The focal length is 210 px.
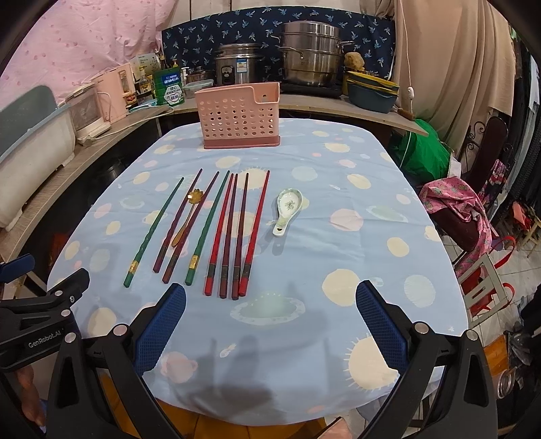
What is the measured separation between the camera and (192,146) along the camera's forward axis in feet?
1.631

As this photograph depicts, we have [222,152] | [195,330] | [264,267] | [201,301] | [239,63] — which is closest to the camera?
[195,330]

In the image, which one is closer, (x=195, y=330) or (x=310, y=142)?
(x=195, y=330)

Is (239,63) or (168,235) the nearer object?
(168,235)

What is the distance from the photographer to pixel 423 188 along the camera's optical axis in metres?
0.767

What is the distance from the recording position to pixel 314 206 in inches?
12.31

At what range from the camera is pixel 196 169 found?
1.327 feet

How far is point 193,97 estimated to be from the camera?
32.12 inches

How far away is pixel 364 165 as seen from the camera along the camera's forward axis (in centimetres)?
40.2

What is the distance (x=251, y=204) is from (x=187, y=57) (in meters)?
1.364

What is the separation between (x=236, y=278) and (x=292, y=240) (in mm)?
88

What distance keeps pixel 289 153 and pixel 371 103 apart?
1.805ft

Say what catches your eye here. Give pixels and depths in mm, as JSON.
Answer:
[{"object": "white ceramic spoon", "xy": [287, 209], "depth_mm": 310}, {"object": "gold spoon", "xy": [195, 196], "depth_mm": 330}, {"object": "rice cooker", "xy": [236, 66], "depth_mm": 775}, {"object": "pink perforated utensil holder", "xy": [240, 115], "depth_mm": 409}]

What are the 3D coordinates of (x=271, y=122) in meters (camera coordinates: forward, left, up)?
(0.425, 0.001, 0.232)

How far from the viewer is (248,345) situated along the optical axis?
178 mm

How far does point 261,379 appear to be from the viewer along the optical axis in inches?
6.09

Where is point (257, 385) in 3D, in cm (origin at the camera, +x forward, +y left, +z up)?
(15.1, 1.3, -14.4)

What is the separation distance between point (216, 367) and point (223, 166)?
35.7 cm
